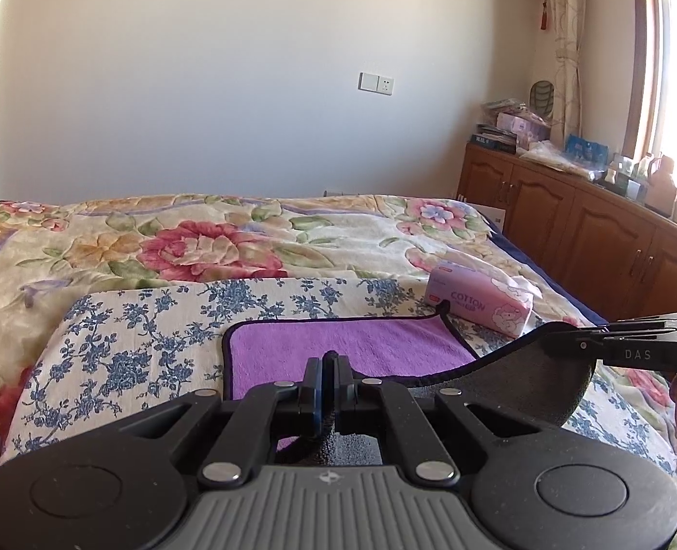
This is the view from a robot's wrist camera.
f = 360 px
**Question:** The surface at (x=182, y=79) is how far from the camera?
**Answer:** 1.25 m

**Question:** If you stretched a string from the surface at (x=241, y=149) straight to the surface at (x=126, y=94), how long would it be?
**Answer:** 0.59 m

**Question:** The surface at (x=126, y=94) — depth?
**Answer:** 1.19 m

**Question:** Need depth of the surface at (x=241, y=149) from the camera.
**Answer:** 1.47 m

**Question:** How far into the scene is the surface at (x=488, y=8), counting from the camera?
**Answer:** 1.43 m

